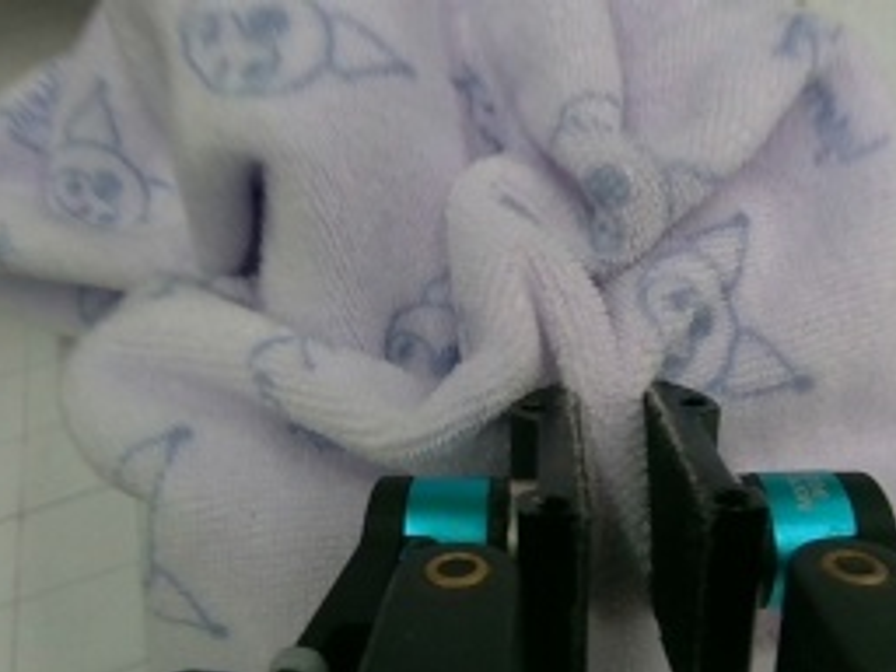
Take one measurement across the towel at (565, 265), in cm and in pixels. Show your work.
Physical size ≈ 14.0 cm
Edge pixels: (144, 558), (866, 57)
Size in pixels = √((866 - 144)² + (558 - 57)²) = 879 px
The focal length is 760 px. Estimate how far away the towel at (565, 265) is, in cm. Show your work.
Depth = focal length × physical size / size in pixels = 760 × 14.0 / 879 = 12.1 cm
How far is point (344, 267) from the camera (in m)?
0.119
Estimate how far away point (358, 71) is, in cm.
12.1
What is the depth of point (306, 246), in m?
0.118
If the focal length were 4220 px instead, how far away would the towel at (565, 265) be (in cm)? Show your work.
Depth = focal length × physical size / size in pixels = 4220 × 14.0 / 879 = 67.2 cm
